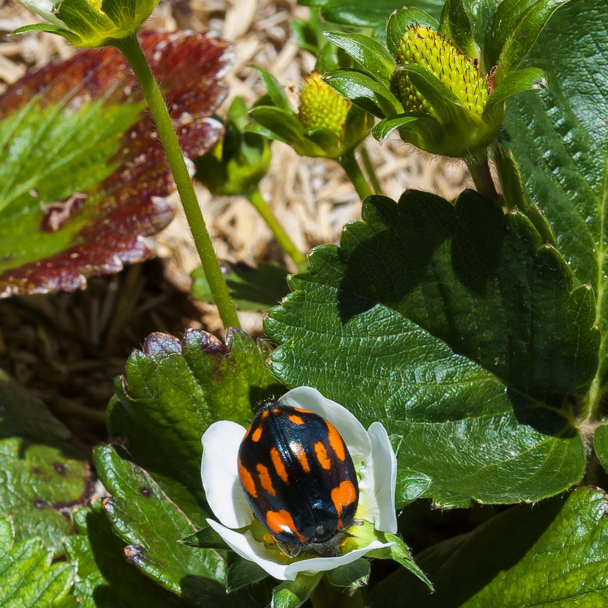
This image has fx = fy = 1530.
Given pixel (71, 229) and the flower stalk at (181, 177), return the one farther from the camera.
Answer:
Pixel (71, 229).
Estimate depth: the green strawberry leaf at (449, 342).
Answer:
Around 181 millimeters.
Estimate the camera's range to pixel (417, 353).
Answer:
Around 181 millimeters.
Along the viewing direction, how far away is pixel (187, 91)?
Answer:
Around 228 millimeters.
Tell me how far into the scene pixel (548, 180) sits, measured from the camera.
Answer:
Around 186 millimeters.
